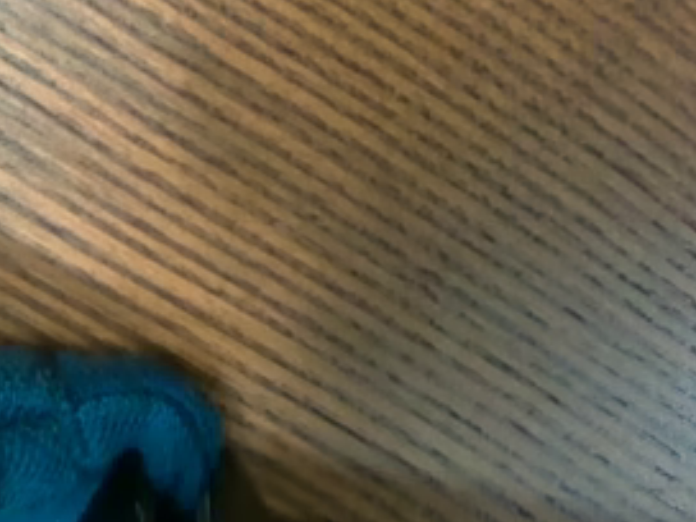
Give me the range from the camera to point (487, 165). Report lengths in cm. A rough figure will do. About 9 centimeters
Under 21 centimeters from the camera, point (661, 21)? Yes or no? Yes
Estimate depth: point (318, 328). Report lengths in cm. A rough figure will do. About 10 centimeters
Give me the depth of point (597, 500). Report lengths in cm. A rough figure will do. About 11 centimeters
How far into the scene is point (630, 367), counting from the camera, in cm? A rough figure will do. About 10 centimeters
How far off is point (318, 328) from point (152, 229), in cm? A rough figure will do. About 2 centimeters
